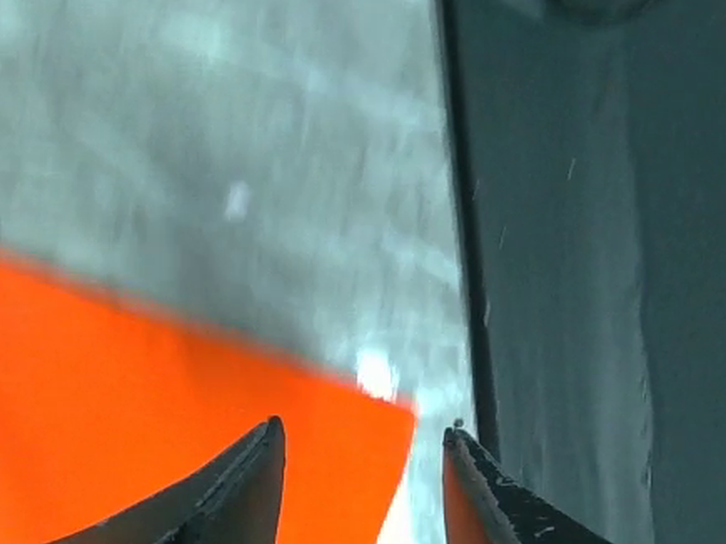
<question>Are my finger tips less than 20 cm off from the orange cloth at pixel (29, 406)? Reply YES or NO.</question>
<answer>YES</answer>
